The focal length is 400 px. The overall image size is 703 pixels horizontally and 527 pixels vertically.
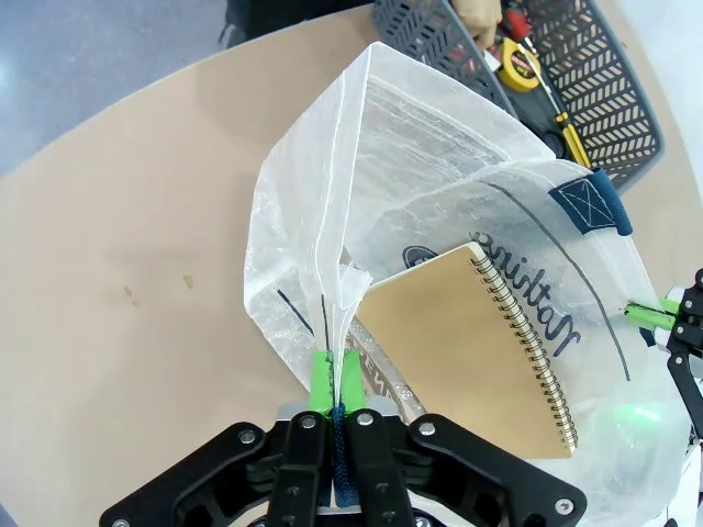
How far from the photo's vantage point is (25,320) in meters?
0.300

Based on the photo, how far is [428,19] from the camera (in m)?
0.286

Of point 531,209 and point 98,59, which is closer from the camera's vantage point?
point 531,209

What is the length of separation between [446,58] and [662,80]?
57.7 centimetres

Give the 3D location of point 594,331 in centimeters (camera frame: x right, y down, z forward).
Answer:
(17.2, 4.4, 24.3)

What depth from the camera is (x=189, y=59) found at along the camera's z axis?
1180 millimetres

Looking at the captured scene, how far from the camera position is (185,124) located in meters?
0.341

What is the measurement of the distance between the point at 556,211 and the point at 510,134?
0.056 m

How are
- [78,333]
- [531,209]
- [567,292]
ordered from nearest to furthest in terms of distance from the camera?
[531,209], [567,292], [78,333]

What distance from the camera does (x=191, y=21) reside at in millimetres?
1179

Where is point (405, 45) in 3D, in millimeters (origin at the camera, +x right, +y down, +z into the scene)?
(54, -220, 348)

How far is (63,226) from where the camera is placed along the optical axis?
311 millimetres

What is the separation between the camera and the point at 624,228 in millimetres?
169

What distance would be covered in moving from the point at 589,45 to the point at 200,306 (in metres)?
0.505

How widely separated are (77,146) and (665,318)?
19.88 inches

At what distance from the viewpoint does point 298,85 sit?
1.206 feet

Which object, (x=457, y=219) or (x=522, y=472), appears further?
(x=457, y=219)

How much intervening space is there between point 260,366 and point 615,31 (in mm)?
756

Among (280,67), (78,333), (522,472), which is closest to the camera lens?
(522,472)

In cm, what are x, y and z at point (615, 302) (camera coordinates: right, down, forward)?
(17.5, 2.2, 22.3)

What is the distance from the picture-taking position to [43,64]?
1.038m

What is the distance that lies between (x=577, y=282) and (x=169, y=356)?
1.120 feet
